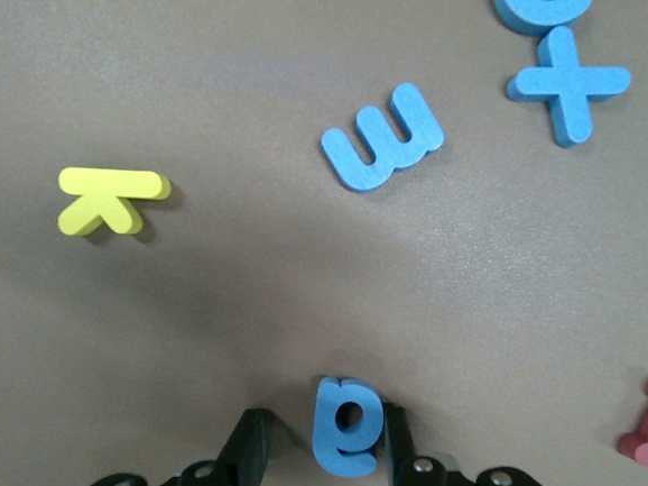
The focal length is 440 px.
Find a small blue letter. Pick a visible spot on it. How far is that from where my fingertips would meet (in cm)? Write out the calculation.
Where the fingertips would meet: at (325, 429), depth ≈ 16.4 cm
Small blue letter: at (343, 449), depth ≈ 14.7 cm
Forward = object depth - fingertip depth = 14.7 - 16.4 = -1.7 cm
Right of the fingertips ≈ 0.7 cm
Down from the fingertips ≈ 0.1 cm
Distance = √(forward² + right² + down²) = √((-1.7)² + 0.7² + 0.1²) = 1.8 cm
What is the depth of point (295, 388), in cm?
15.4
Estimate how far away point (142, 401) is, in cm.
15.3
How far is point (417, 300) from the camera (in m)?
0.153
